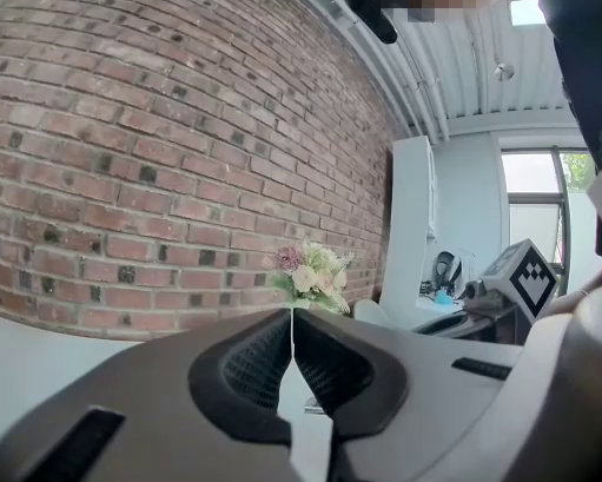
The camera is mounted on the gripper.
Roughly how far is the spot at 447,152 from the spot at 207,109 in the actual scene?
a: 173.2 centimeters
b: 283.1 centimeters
b
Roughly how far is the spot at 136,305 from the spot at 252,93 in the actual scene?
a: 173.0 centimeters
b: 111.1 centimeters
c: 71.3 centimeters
c
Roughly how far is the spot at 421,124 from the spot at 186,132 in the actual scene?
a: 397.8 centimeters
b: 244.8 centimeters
b
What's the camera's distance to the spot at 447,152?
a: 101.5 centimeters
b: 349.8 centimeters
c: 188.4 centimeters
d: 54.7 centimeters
c
